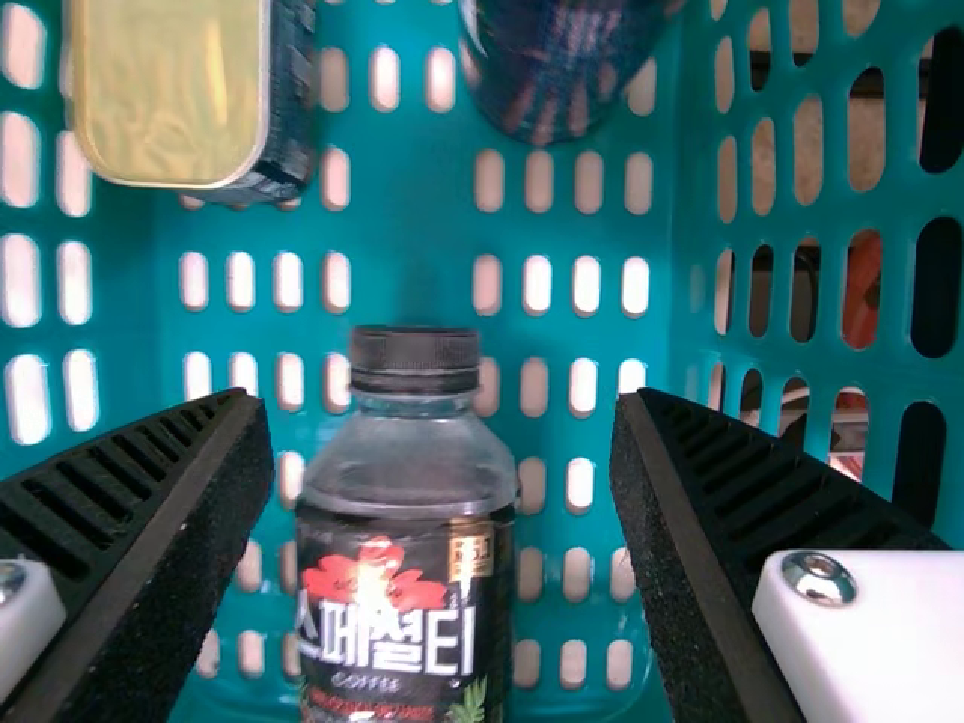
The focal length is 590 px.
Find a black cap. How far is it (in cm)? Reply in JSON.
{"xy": [396, 360], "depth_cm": 16.4}
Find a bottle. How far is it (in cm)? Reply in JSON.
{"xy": [407, 503], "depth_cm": 15.6}
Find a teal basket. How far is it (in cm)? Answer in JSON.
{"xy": [136, 294], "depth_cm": 20.9}
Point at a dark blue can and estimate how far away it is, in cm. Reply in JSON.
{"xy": [547, 64], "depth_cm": 13.6}
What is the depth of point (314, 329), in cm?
22.1
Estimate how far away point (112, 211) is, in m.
0.197
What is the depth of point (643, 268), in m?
0.214
